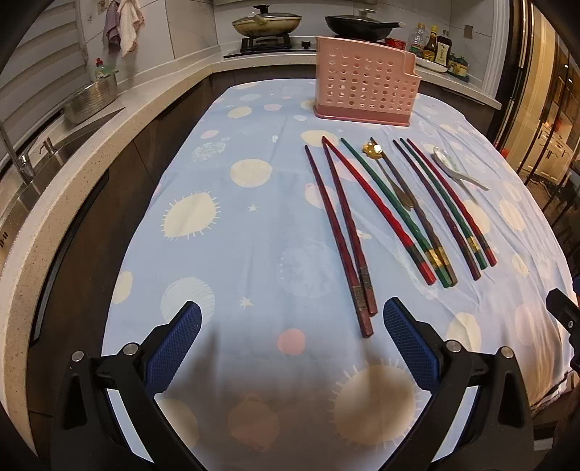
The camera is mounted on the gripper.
(1) Does the gap between the lens and the surface at (289, 196) exceed 0.18 metres?
Solution: Yep.
(2) Does the gap between the lens and the surface at (201, 125) exceed 0.81 metres?
Solution: Nope.
(3) Does the gap between the lens and the surface at (268, 311) exceed 0.12 metres?
Solution: Yep.
(4) Does the gap between the lens and the surface at (391, 256) exceed 0.3 metres?
Solution: Nope.
(5) Does the gap between the lens and the surface at (422, 73) exceed 0.28 metres?
Solution: Yep.
(6) Does the gap between the lens and the surface at (389, 271) exceed 0.3 metres?
Solution: Nope.
(7) Is the surface at (457, 128) less than 0.3 metres out from the lens?
Solution: Nope.
